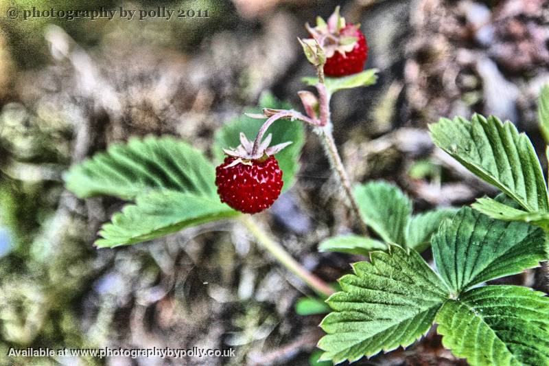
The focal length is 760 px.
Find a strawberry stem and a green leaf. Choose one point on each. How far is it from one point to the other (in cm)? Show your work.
Strawberry stem: pixel (334, 149), depth ≈ 13.9 cm
Green leaf: pixel (143, 169), depth ≈ 16.8 cm
Gap across the image ≈ 4.0 cm
Depth gap = 16.8 − 13.9 = 2.9 cm
Distance = √(gap across the image² + depth gap²) = √(4.0² + 2.9²) = 4.9 cm
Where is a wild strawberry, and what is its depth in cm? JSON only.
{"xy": [250, 176], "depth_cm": 13.0}
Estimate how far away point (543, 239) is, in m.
0.125
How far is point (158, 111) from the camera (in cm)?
20.5
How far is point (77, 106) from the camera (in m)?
0.209
